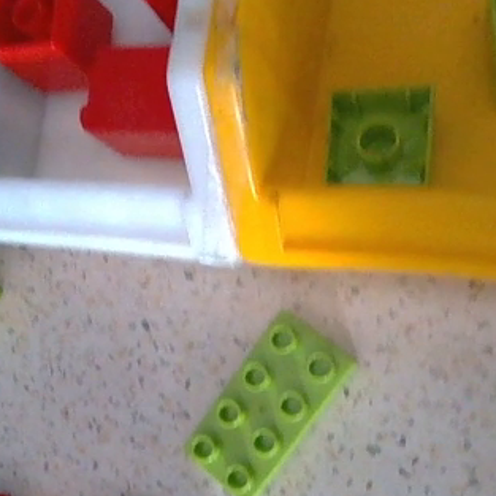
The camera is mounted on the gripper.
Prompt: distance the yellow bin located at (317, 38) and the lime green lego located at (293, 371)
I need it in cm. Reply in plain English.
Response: The 3D distance between the yellow bin located at (317, 38) and the lime green lego located at (293, 371) comes to 11.4 cm.

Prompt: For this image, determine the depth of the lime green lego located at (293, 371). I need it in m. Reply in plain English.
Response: The lime green lego located at (293, 371) appears at a camera distance of 0.212 m.

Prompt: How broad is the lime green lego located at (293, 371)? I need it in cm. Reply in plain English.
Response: The width across the lime green lego located at (293, 371) works out to 3.1 cm.

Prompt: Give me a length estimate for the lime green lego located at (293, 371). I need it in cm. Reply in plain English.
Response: The longest side of the lime green lego located at (293, 371) is approximately 6.2 cm.

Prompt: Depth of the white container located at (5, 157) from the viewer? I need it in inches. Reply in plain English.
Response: The range from the camera to the white container located at (5, 157) is 10.0 in.

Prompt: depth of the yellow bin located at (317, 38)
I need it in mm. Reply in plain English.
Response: The distance from the camera to the yellow bin located at (317, 38) is 212 mm.

